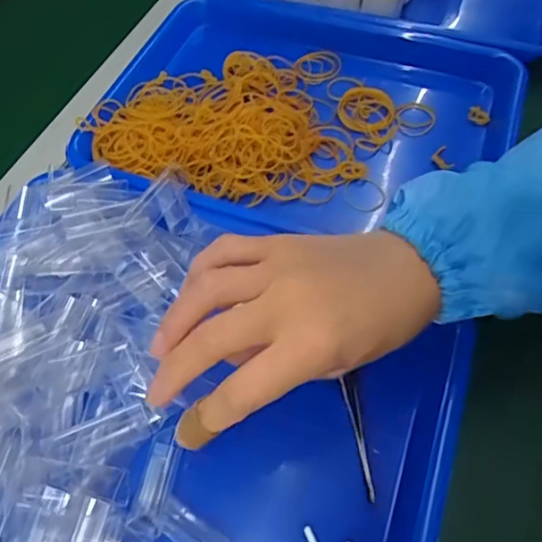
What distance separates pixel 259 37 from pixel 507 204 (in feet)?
1.089

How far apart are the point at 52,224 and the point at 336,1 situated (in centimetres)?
34.2

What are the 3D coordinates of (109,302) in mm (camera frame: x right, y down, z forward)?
(-104, 20, 349)

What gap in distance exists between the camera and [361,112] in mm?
460

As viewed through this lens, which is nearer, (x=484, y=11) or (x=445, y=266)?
(x=445, y=266)

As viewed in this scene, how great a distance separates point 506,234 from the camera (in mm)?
271

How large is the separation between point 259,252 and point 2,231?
7.95 inches

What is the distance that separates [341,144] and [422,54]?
5.05 inches

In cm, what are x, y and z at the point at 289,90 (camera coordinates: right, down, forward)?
(1.7, -16.1, 47.5)

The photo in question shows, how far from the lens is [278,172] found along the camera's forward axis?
426 millimetres

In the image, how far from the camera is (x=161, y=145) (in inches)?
16.63

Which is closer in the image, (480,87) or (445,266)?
(445,266)

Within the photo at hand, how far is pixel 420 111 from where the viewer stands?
0.464 m

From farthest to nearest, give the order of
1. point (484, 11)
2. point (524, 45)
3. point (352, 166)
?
1. point (484, 11)
2. point (524, 45)
3. point (352, 166)

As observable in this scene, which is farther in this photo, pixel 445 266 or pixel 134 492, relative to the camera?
pixel 134 492

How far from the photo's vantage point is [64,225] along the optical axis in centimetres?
37.2

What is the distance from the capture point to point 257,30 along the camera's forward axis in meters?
0.508

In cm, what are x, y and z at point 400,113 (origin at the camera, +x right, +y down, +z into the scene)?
(11.0, -13.5, 46.2)

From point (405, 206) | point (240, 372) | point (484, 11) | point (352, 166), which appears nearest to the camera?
point (240, 372)

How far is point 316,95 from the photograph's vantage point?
47.6 centimetres

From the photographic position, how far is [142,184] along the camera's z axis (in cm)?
39.9

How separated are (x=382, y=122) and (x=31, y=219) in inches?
11.38

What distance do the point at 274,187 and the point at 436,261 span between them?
0.560ft
